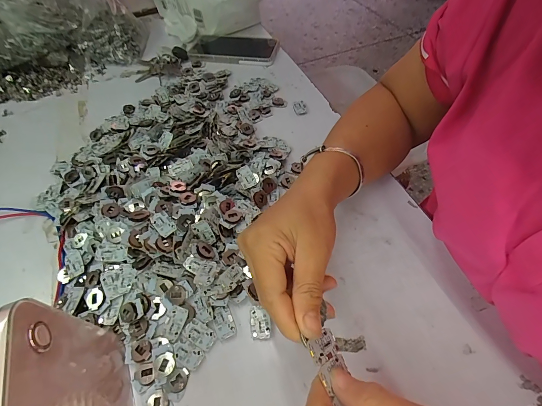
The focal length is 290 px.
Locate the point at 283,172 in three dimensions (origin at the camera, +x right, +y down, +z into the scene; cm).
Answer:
(1.6, -3.9, 37.3)

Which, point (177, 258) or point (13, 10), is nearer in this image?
point (177, 258)

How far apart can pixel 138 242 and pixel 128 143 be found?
6.98 inches

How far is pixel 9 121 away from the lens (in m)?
0.481

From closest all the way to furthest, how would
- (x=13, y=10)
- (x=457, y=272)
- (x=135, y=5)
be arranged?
(x=457, y=272) → (x=13, y=10) → (x=135, y=5)

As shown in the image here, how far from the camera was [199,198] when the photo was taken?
13.09 inches

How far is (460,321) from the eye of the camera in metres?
0.266

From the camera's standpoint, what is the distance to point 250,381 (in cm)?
24.8

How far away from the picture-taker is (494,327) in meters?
0.262

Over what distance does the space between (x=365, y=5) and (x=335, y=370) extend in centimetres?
258.2

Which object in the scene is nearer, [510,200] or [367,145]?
[510,200]

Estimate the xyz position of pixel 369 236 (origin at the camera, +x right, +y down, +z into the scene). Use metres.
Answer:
(0.110, 0.037, 0.323)

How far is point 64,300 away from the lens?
0.286m

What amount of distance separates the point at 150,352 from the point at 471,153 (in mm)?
314

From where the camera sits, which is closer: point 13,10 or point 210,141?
point 210,141

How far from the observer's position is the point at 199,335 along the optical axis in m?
0.266

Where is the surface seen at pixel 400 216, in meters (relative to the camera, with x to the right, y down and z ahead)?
(0.150, 0.016, 0.338)

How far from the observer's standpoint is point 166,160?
380mm

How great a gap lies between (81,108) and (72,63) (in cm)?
14.8

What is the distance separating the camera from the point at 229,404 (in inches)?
9.42

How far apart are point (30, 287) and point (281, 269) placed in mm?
287

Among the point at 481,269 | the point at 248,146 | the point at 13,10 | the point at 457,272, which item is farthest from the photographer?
the point at 13,10

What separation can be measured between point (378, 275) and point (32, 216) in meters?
0.413
